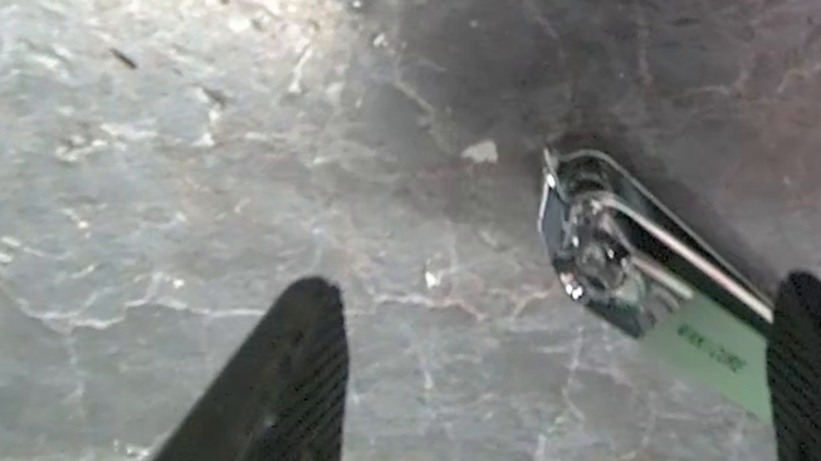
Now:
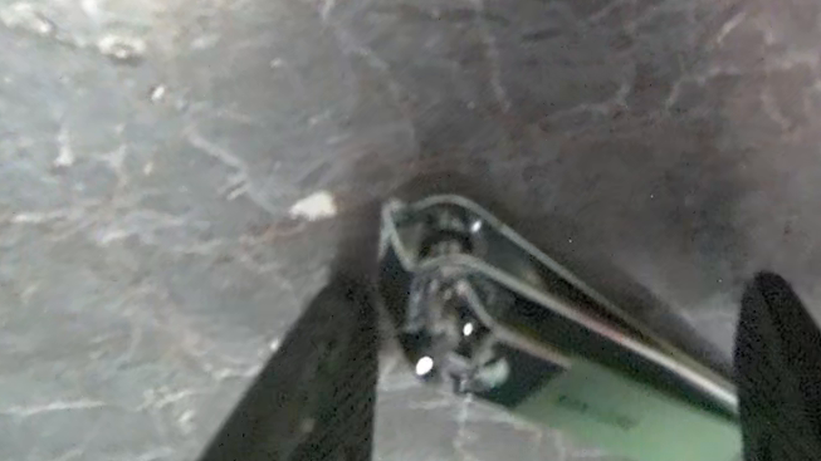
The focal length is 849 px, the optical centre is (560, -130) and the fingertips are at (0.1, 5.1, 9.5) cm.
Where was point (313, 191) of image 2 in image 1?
[483, 138]
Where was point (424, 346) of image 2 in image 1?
[565, 275]
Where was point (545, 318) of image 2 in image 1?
[672, 257]
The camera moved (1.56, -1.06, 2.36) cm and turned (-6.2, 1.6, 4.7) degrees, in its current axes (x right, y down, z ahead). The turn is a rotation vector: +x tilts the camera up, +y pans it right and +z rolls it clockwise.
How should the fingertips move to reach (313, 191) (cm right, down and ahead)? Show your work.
Same point in image 1: (483, 138)
Lens distortion: small
Corrected for the turn = (483, 138) rotated by (6.2, -1.6, -4.7) degrees = (480, 47)
Parallax in x = 480 - 313 = 167 px
Pixels from centre = 480 - 560 = -80 px
Depth = (focal length × move right - pixels from centre × move ahead) / parallax = (849 × 1.56 - (-80) × 2.36) / 167 = (1324.44 - (-188.8)) / 167 = 1513.24 / 167 = 9.1 cm
Right of the camera ≈ -2.6 cm
Down from the camera ≈ 3.2 cm
Offset = (right, down, depth) - fingertips = (-2.6, 3.2, 9.1) - (0.1, 5.1, 9.5) = (-2.7, -1.9, -0.4) cm
If I closed now, would that point be between the fingertips? no
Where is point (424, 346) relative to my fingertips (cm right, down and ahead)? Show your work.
Same point in image 1: (565, 275)
Lens distortion: small
Corrected for the turn = (565, 275) rotated by (6.2, -1.6, -4.7) degrees = (570, 167)
Parallax in y = 167 - 346 = -179 px
Pixels from centre = 167 - (-130) = 297 px
Depth = (focal length × move down - pixels from centre × move ahead) / parallax = (849 × (-1.06) - 297 × 2.36) / (-179) = (-899.94 - 700.92) / (-179) = -1600.86 / (-179) = 8.9 cm
Right of the camera ≈ -1.4 cm
Down from the camera ≈ 4.7 cm
Offset = (right, down, depth) - fingertips = (-1.4, 4.7, 8.9) - (0.1, 5.1, 9.5) = (-1.5, -0.4, -0.6) cm
If I closed now, would that point be between the fingertips? yes
